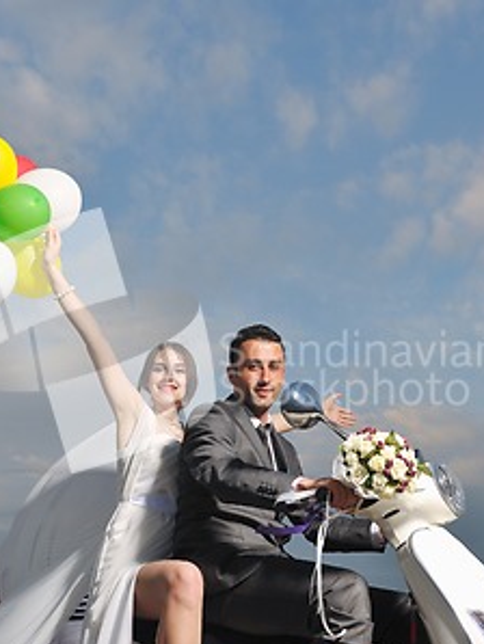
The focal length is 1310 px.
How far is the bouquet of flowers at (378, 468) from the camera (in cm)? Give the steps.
Endpoints: (339, 464), (428, 465)
Real span ≈ 24.1 cm
Apparent span = √((428 − 339)² + (465 − 464)²) = 89 px
Distance from the camera = focal length × real span / apparent span = 1310 × 24.1 / 89 = 354.7 cm
